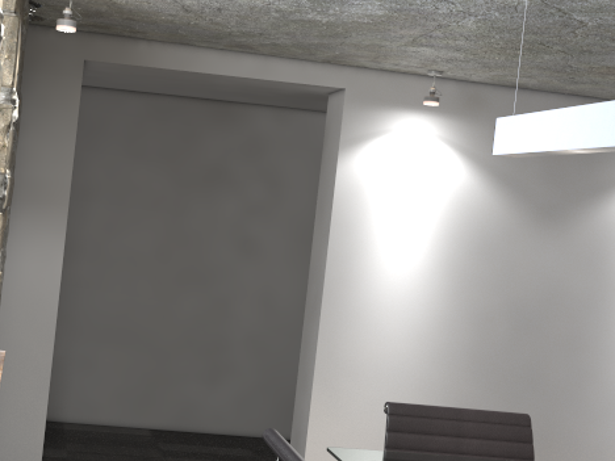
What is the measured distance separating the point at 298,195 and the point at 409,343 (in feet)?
5.16

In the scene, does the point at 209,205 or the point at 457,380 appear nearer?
the point at 457,380

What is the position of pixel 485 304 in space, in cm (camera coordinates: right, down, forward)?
(90, 37, 602)

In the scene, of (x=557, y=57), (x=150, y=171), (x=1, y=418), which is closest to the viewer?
(x=557, y=57)

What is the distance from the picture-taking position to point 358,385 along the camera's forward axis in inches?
231

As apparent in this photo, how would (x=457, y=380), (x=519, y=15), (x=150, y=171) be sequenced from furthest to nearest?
(x=150, y=171), (x=457, y=380), (x=519, y=15)

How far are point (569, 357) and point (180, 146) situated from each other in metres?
2.56

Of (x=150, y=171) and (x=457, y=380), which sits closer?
(x=457, y=380)

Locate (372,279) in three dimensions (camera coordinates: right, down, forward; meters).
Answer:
(0.32, 0.24, 5.87)

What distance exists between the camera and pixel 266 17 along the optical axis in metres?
4.62

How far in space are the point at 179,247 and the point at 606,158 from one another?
8.24 feet

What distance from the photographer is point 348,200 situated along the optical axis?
230 inches

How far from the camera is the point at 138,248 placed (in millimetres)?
6952

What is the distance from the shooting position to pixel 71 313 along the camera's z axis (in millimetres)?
6875

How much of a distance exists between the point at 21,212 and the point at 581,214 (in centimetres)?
284

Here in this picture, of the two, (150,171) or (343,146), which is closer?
(343,146)

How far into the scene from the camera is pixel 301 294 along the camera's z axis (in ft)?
23.6

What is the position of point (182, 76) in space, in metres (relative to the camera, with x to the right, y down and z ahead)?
(-0.64, -0.78, 5.90)

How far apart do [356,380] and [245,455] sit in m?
1.08

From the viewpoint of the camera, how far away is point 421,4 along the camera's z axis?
4045mm

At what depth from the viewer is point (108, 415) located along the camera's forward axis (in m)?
6.95

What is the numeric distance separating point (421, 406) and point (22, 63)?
104 inches

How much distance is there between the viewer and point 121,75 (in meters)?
6.08
